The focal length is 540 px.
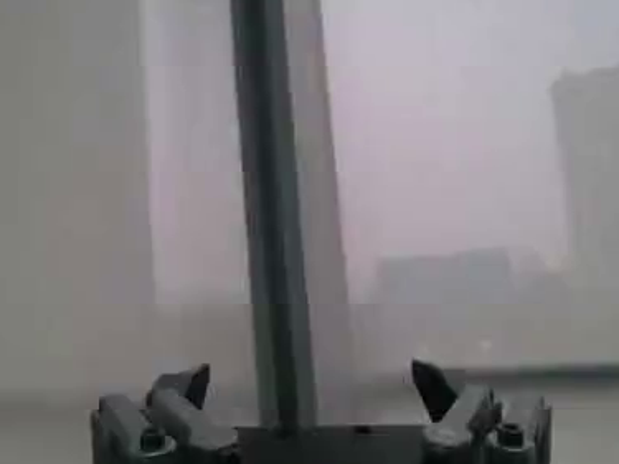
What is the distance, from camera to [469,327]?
0.831 m

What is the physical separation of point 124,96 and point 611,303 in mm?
897

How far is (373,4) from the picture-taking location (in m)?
0.907

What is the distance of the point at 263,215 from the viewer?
0.932 meters

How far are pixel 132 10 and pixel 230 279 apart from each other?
555 mm

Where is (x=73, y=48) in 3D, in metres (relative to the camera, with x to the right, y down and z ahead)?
(-0.473, -0.366, 1.062)

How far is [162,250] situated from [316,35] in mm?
466

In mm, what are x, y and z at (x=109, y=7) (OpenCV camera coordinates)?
(-392, -439, 1045)

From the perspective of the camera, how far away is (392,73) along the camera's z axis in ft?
2.931

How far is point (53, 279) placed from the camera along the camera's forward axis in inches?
40.68

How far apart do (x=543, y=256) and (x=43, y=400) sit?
93.4cm

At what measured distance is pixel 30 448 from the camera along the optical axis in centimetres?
100.7

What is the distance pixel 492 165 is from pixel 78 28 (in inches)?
32.76

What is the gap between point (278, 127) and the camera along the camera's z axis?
3.069ft

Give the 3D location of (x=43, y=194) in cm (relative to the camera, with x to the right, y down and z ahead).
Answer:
(-53.3, -7.6, 105.6)

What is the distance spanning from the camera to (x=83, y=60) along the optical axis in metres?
1.055

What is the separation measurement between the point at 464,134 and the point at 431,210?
0.128 meters

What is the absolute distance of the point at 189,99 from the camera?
98.7 cm
